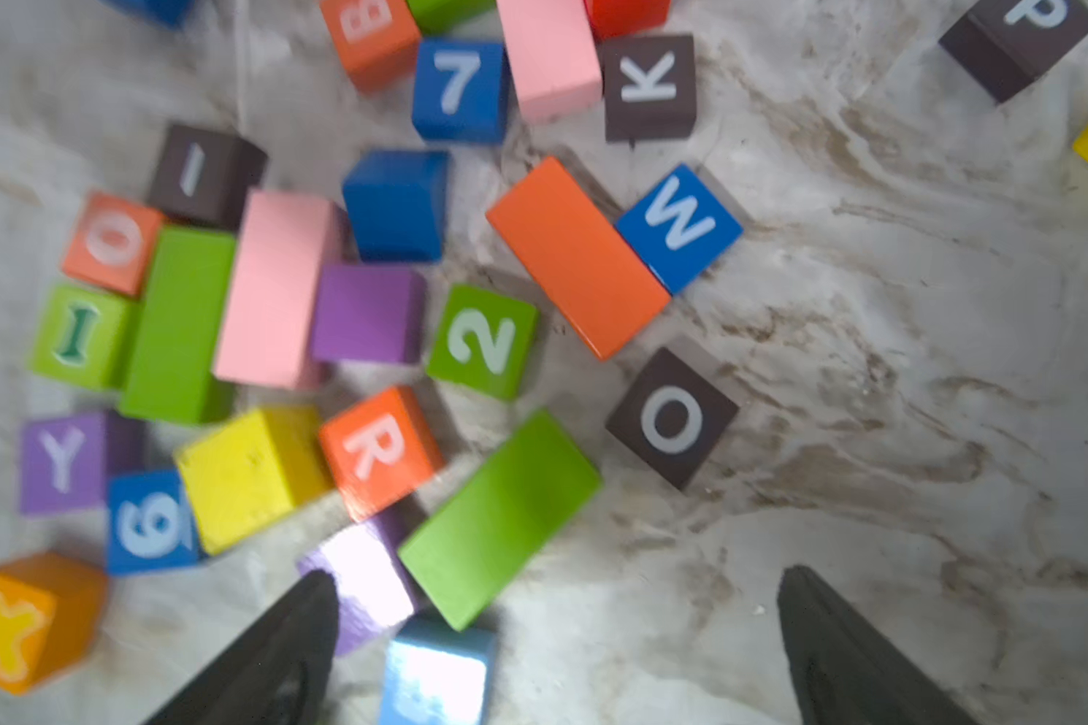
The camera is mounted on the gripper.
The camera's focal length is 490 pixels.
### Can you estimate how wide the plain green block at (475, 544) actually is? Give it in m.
Something like 0.028 meters.

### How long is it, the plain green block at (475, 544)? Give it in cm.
Roughly 6.0 centimeters.

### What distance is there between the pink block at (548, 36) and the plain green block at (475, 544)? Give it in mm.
I get 154 millimeters.

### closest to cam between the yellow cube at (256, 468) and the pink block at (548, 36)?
That would be the yellow cube.

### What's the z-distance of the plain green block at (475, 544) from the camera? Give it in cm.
About 14.7 centimeters.

